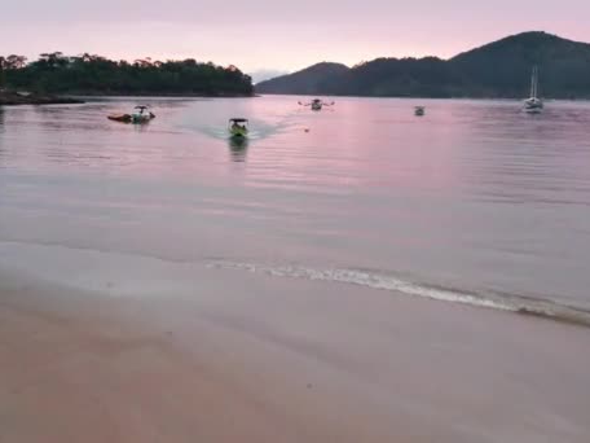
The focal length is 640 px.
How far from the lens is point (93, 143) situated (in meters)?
51.6

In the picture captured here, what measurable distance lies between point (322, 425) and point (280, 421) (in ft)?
1.68

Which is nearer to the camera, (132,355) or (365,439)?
(365,439)

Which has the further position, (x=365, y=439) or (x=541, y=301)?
(x=541, y=301)

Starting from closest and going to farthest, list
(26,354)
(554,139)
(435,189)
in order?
(26,354) → (435,189) → (554,139)

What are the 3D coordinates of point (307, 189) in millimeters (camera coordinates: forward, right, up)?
(28729, 549, 1423)

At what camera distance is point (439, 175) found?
35398mm

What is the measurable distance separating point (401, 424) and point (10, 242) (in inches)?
500

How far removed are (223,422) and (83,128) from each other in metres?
65.7

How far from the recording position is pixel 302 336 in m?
10.6

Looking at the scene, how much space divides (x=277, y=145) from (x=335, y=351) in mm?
46044

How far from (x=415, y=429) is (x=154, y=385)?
3.38 metres

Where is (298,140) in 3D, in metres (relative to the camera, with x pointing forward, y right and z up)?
(61.64, 0.31, 7.79)

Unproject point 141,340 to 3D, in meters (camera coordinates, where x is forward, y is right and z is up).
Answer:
(10.01, -2.41, -1.86)

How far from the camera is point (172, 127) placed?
75.4m

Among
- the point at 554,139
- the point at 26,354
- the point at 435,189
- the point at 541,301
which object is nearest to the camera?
the point at 26,354

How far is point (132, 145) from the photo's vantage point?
1992 inches

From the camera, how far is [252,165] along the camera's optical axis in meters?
38.6

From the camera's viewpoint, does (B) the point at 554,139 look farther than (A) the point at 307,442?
Yes

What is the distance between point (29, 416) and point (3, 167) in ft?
97.2

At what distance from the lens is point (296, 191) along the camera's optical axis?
2832cm

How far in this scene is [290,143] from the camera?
58125 mm

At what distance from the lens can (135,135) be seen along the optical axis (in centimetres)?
6213
